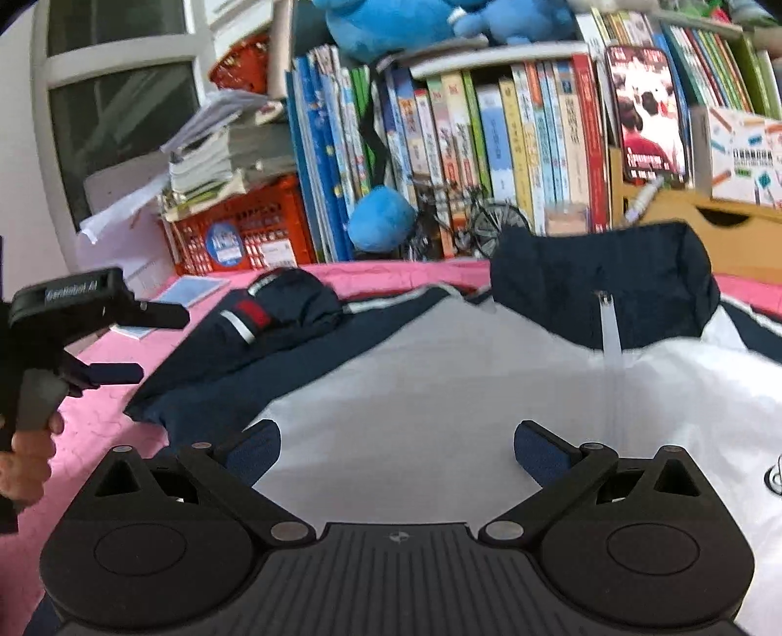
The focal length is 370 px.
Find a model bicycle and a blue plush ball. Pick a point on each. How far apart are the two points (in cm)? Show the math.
Model bicycle: pixel (487, 215), depth ~ 39.2 cm
Blue plush ball: pixel (381, 221), depth ~ 38.0 cm
Difference across the image ~ 11.9 cm
Depth difference = 39.2 - 38.0 = 1.2 cm
Total distance = sqrt(difference across the image**2 + depth difference**2) = sqrt(11.9**2 + 1.2**2) = 12.0 cm
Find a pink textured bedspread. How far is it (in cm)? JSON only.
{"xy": [96, 424], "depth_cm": 25.0}
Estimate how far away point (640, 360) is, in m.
0.193
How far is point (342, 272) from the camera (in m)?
0.432
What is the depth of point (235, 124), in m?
0.381
